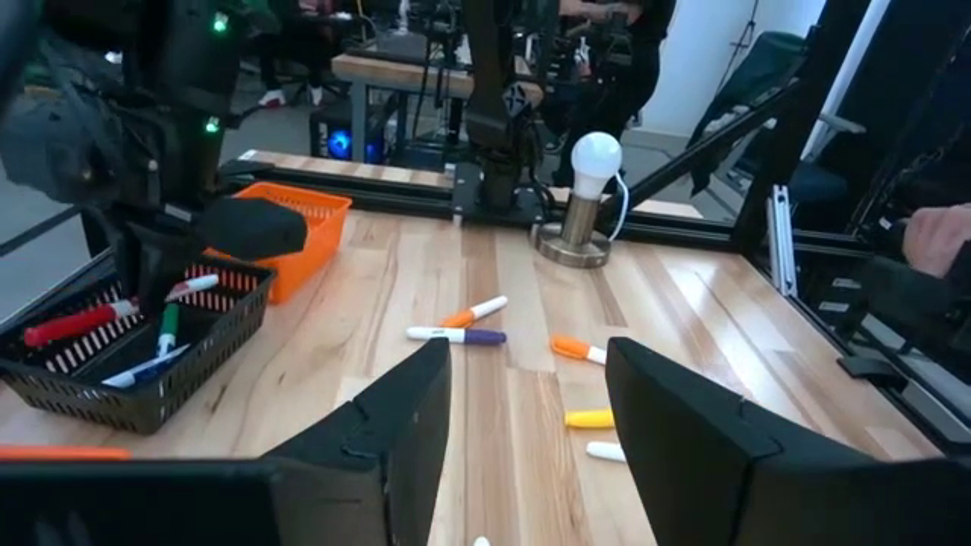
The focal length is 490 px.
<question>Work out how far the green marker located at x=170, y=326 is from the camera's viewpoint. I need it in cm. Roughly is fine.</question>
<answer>39</answer>
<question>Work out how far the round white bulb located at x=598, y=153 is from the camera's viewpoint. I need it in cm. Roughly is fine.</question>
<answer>56</answer>
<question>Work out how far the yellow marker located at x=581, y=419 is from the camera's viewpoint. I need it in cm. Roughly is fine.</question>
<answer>37</answer>
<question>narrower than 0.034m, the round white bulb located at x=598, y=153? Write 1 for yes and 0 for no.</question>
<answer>0</answer>
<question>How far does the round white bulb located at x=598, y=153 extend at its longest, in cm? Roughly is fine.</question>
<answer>8</answer>
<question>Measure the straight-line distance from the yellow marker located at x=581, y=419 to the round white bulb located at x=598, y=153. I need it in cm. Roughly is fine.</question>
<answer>31</answer>
